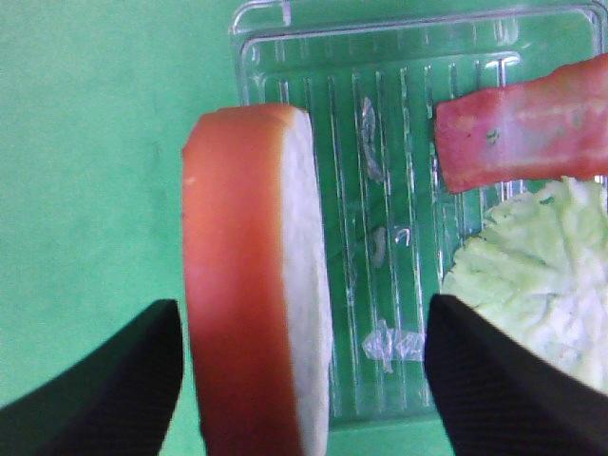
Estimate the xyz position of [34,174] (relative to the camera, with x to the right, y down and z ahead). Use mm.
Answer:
(-120, -15, 212)

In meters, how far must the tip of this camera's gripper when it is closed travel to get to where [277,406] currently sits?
0.04

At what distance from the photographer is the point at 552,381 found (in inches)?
3.11

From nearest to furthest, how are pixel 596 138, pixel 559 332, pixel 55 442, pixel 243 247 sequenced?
pixel 55 442 < pixel 243 247 < pixel 596 138 < pixel 559 332

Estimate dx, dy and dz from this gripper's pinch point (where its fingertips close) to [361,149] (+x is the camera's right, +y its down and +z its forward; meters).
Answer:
(0.028, -0.058, 0.095)

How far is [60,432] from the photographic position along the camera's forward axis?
64 mm

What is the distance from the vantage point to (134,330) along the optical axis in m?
0.10

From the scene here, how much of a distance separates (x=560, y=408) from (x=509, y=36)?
184mm

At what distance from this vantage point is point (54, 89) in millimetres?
208

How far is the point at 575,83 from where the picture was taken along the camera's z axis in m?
0.18

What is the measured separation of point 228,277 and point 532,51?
0.629ft

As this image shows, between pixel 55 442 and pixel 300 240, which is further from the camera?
pixel 300 240

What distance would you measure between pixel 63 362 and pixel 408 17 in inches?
8.84

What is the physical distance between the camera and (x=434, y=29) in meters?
0.21

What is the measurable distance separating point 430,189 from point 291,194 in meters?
0.14

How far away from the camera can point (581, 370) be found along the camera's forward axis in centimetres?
19.0

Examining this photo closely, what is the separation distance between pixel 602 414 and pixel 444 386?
43mm

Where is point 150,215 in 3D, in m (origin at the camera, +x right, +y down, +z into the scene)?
(-0.070, 0.004, 0.216)

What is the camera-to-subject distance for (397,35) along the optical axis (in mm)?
210

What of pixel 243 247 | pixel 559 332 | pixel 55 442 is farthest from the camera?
pixel 559 332

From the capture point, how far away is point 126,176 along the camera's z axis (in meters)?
0.21

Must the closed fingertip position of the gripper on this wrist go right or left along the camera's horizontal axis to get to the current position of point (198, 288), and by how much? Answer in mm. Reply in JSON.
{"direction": "left", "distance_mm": 18}

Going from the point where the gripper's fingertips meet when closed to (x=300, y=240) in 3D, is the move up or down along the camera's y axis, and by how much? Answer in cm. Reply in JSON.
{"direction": "up", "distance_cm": 2.4}

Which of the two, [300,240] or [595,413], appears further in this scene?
[300,240]

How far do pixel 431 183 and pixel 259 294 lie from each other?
0.15m

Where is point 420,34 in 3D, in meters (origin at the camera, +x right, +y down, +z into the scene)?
(0.053, -0.077, 0.210)

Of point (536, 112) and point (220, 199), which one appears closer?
point (220, 199)
